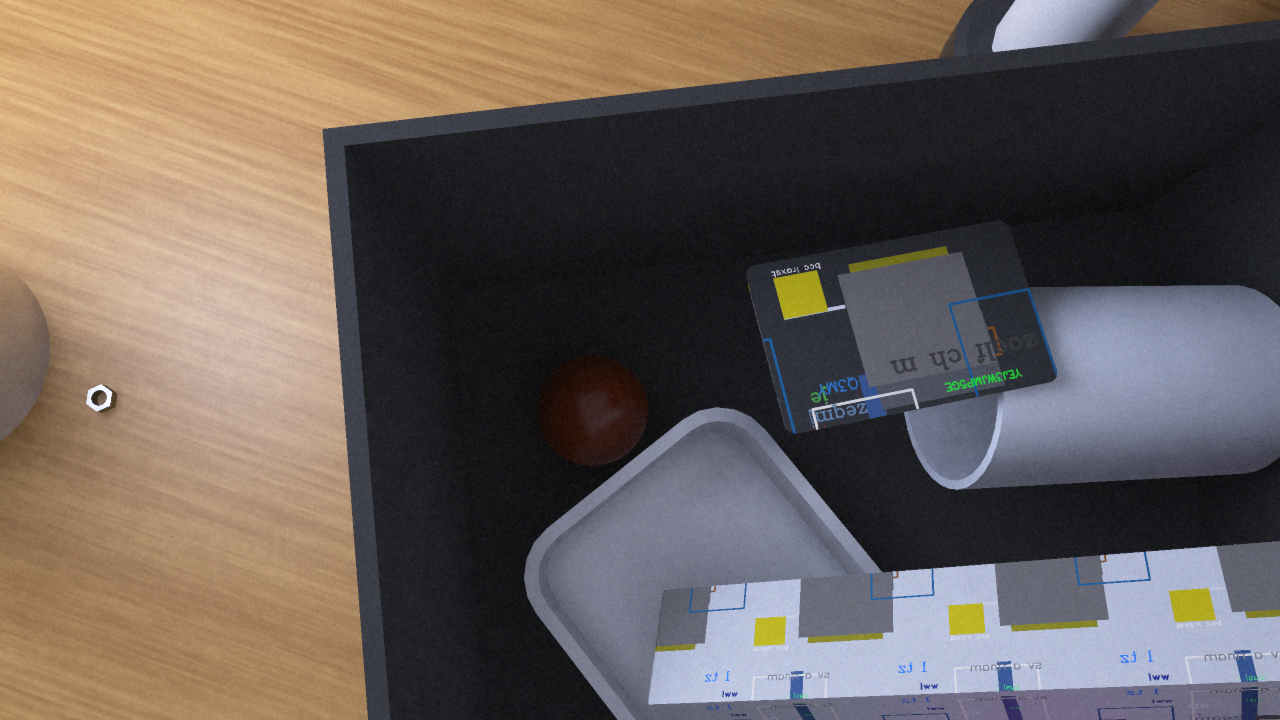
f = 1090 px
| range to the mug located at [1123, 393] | 339 millimetres |
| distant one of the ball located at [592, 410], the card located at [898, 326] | the ball |
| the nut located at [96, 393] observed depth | 442 millimetres |
